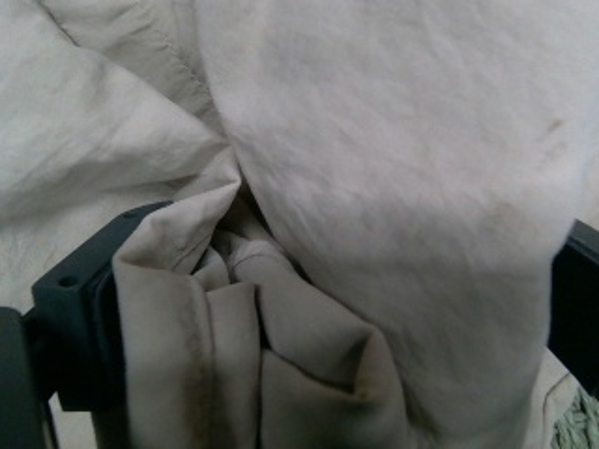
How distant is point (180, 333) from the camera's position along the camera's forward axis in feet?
0.23

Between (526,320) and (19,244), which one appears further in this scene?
(19,244)

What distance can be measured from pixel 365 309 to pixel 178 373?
0.04m

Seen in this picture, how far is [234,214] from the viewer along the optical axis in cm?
10.2

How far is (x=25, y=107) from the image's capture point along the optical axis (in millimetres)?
113

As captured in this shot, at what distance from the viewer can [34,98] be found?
4.46 inches

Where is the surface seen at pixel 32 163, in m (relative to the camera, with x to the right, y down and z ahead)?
(-0.069, -0.016, 0.108)

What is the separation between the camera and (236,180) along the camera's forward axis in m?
0.10

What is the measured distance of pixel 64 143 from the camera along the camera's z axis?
0.11 meters

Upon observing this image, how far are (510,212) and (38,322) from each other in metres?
0.09

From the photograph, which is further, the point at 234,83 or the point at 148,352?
the point at 234,83

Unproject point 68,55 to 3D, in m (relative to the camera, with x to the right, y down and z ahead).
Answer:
(-0.065, -0.048, 0.117)

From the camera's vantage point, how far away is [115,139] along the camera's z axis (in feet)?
0.35

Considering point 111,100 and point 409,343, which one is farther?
point 111,100

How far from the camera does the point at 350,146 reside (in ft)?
0.27

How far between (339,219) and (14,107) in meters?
0.10

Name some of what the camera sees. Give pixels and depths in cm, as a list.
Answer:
- cloth (384, 141): 8.0 cm
